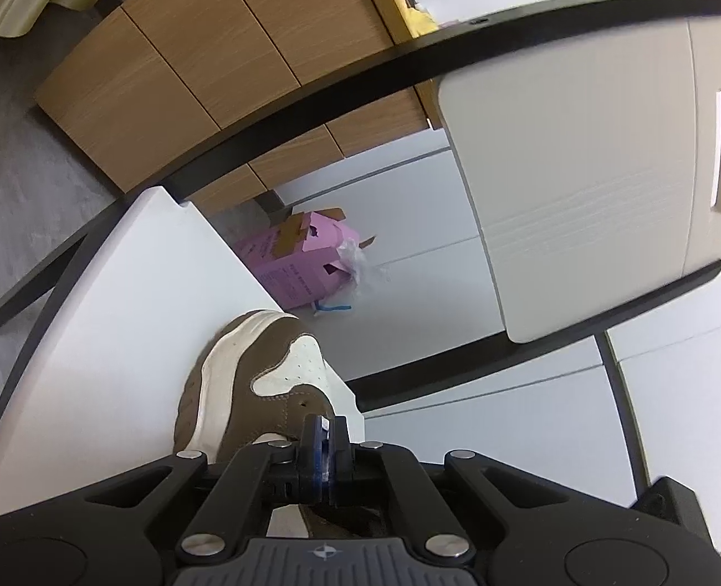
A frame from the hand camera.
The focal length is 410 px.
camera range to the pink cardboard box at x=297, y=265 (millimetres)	855
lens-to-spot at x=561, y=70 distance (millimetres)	231
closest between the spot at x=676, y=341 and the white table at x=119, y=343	white table at x=119, y=343
